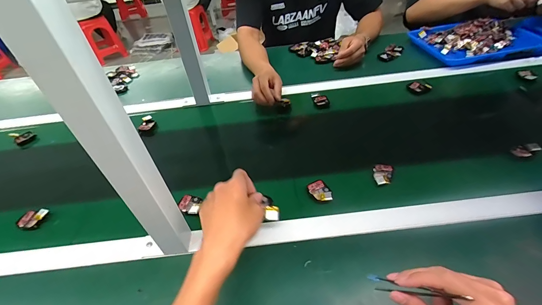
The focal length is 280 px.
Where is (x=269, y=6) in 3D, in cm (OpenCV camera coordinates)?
(-0.7, -51.3, 97.0)

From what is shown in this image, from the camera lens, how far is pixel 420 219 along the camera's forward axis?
462mm

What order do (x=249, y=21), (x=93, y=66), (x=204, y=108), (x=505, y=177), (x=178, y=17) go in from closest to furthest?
(x=93, y=66)
(x=505, y=177)
(x=178, y=17)
(x=204, y=108)
(x=249, y=21)

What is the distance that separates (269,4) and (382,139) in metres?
0.604

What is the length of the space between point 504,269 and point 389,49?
70.3 cm

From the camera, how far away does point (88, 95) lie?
0.815 feet

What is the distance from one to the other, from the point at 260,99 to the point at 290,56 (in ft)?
1.149

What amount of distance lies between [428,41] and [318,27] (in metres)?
0.389

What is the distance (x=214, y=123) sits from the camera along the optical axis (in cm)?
82.2

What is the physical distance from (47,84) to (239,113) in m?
0.565

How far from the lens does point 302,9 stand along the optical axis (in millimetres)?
1019

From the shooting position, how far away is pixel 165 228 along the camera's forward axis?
394 mm

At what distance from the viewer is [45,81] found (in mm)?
237

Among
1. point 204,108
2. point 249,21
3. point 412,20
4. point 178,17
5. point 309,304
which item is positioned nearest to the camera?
point 309,304

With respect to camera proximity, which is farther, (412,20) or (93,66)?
(412,20)

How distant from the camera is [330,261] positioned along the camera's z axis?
0.423 metres

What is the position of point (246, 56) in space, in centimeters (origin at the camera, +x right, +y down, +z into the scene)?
(-7.7, -30.0, 86.3)

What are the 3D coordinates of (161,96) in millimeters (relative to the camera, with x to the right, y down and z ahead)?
(-343, -175, 868)

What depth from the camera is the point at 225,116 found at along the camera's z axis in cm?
80.7

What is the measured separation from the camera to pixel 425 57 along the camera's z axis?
912mm

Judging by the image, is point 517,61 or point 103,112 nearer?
point 103,112

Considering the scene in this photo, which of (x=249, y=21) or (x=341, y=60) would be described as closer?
(x=341, y=60)

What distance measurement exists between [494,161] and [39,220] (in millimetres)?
869
